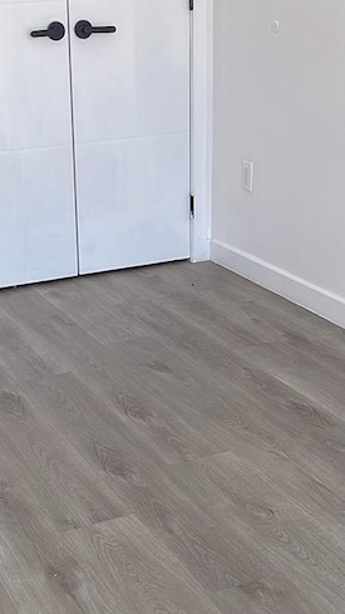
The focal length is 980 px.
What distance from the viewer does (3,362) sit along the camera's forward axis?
320 cm

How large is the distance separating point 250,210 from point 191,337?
770mm

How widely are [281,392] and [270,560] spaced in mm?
878

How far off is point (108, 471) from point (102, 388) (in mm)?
511

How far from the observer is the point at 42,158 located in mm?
3807

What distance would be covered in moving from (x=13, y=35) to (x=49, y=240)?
31.9 inches

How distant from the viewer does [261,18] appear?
366 centimetres

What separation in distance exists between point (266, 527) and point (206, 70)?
2305 mm

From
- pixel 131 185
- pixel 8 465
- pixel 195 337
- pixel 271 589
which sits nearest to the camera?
pixel 271 589

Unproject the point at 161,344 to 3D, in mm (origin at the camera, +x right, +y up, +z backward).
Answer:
(-40, -128, -3346)

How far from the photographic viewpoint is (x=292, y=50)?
3.51 m

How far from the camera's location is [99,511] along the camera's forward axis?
235 centimetres

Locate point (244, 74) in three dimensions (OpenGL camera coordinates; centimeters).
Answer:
(28, 90, -383)

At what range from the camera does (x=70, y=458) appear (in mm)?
2589

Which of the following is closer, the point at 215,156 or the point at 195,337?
the point at 195,337

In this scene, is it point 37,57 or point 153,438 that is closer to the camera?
point 153,438

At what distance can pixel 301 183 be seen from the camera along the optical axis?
11.8 ft

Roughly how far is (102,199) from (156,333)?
2.57 ft

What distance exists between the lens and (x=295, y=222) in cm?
367

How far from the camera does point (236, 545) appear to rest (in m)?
2.22

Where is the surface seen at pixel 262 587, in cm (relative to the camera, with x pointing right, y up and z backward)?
(19, -58, -207)

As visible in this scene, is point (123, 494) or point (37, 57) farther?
point (37, 57)

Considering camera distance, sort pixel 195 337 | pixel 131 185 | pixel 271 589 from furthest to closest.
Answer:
pixel 131 185 → pixel 195 337 → pixel 271 589
